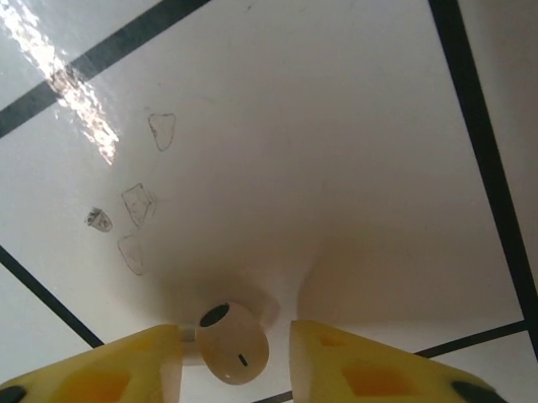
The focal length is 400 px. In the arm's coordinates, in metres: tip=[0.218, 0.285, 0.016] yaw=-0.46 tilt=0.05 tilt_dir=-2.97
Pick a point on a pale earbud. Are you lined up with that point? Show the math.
Pale earbud: pixel (230, 341)
Where the gripper would land: (233, 343)
Offset right in the picture: about -0.001 m
Offset up in the picture: about 0.004 m
Picture right, in the arm's axes = (cos(yaw), sin(yaw)) = (cos(-0.46), sin(-0.46)) = (0.896, -0.444)
Picture up, in the arm's axes = (-sin(yaw), cos(yaw)) = (0.444, 0.896)
Move = offset right * picture right + offset up * picture up = -0.001 * (0.896, -0.444) + 0.004 * (0.444, 0.896) = (0.001, 0.004) m
Goal = tip + move = (0.218, 0.285) + (0.001, 0.004) = (0.219, 0.289) m
Length of the move = sqrt(0.001^2 + 0.004^2) = 0.004 m
Lined up (within 0.02 m)? 0.004 < 0.02, so yes
